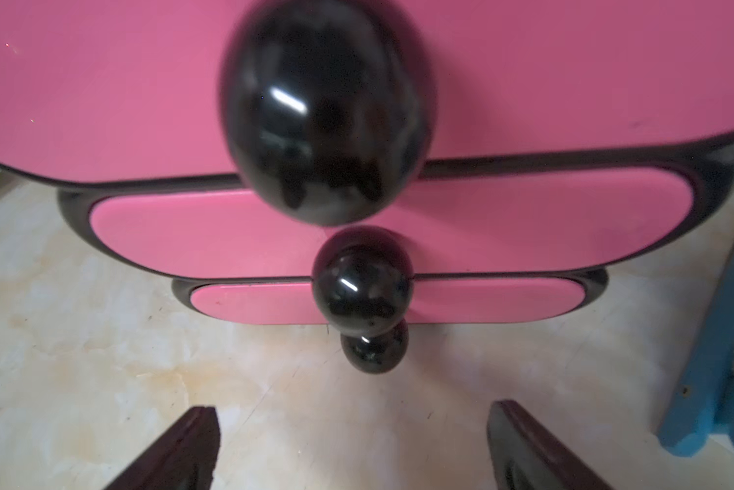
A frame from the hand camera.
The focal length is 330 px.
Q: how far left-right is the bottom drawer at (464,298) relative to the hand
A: right 1.9 inches
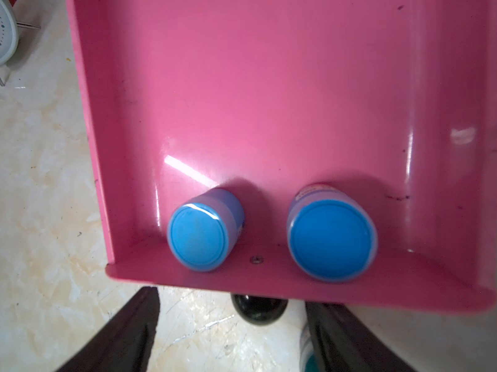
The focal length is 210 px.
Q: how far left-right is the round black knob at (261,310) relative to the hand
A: right 0.6 inches
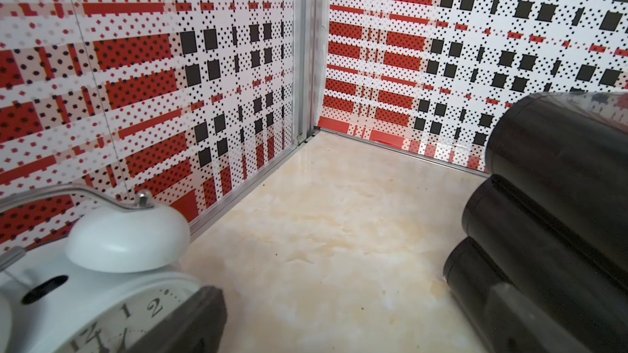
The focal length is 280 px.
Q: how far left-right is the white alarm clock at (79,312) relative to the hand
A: left 4.3 inches
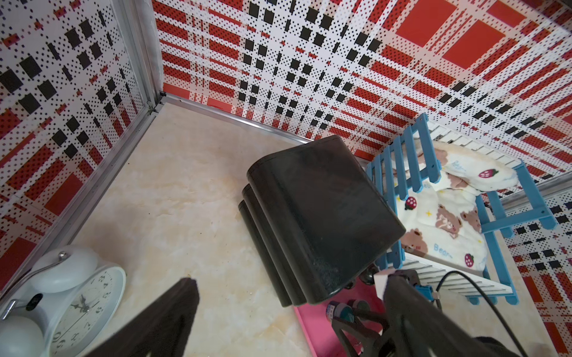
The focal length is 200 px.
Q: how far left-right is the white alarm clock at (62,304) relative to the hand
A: left 9.2 inches
